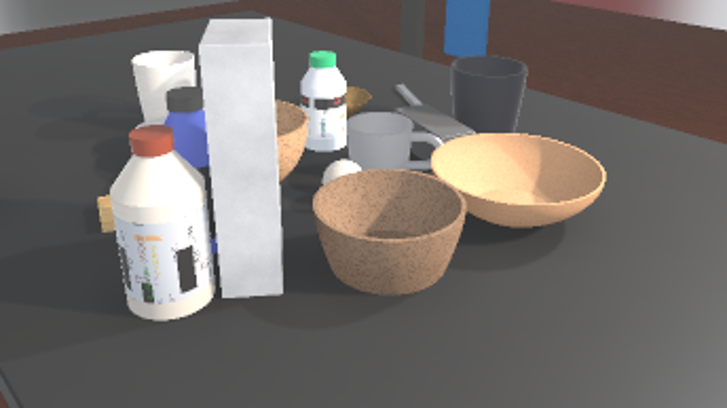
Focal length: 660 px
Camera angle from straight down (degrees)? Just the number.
62
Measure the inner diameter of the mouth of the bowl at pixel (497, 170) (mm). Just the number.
159
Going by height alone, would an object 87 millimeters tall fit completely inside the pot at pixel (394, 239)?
no
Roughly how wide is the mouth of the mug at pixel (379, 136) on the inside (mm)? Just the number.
63
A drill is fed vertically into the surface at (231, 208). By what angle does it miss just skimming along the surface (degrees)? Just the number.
0
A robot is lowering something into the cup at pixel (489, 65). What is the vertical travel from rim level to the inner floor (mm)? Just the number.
96
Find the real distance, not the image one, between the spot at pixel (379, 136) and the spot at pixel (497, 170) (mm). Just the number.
133
